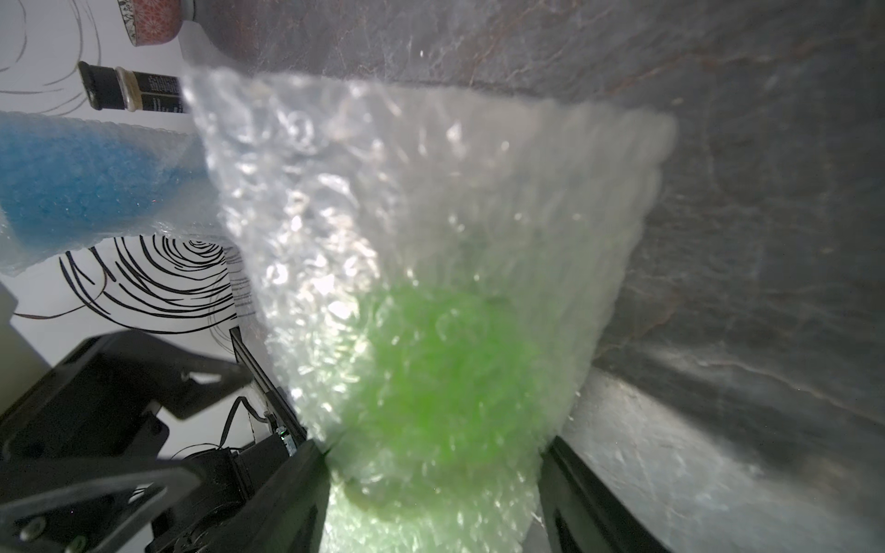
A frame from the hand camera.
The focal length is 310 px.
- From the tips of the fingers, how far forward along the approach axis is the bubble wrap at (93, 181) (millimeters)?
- 169 millimeters.
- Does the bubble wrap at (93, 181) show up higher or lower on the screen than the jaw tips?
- Higher.
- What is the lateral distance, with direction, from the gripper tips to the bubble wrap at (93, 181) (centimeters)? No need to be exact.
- Left: 25 centimeters.
